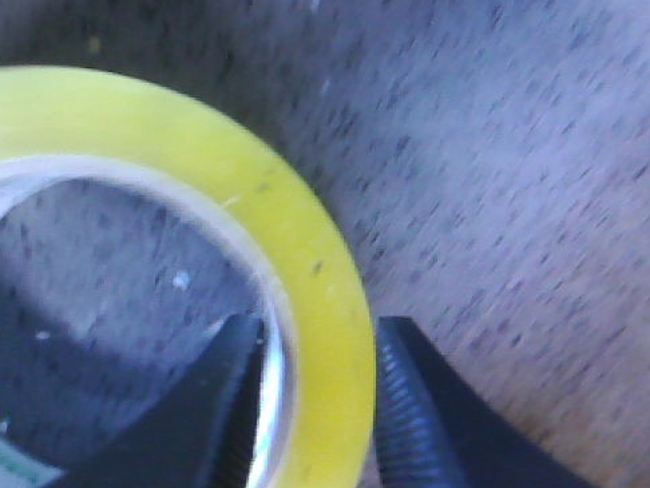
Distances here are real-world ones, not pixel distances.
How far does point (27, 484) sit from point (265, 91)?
0.361ft

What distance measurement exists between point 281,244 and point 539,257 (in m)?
0.098

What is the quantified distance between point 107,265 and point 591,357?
14.0 cm

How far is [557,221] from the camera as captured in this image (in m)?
0.188

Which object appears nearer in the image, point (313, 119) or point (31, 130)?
point (31, 130)

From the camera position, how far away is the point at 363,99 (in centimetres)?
17.1

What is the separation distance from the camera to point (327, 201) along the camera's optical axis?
17.4cm

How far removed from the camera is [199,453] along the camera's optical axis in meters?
0.073

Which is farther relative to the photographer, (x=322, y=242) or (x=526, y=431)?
(x=526, y=431)

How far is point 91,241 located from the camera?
163 millimetres

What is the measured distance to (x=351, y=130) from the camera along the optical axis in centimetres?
17.2

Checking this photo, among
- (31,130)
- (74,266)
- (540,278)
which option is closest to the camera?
(31,130)

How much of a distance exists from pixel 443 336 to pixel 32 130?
0.404 ft

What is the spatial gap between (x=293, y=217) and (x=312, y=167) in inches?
2.22

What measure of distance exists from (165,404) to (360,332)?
0.049 metres

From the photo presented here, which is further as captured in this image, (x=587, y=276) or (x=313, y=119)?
(x=587, y=276)

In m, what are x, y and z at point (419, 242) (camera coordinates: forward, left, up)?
(0.182, -0.026, 0.000)

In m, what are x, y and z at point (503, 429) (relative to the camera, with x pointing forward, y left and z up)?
(0.081, -0.021, -0.022)

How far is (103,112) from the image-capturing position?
0.107 metres

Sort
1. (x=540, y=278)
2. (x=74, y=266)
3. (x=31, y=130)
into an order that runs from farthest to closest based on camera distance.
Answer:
1. (x=540, y=278)
2. (x=74, y=266)
3. (x=31, y=130)

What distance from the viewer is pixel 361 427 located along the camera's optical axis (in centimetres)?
12.9

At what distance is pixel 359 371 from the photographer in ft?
0.413

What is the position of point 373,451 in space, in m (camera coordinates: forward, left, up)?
(0.186, -0.013, -0.057)
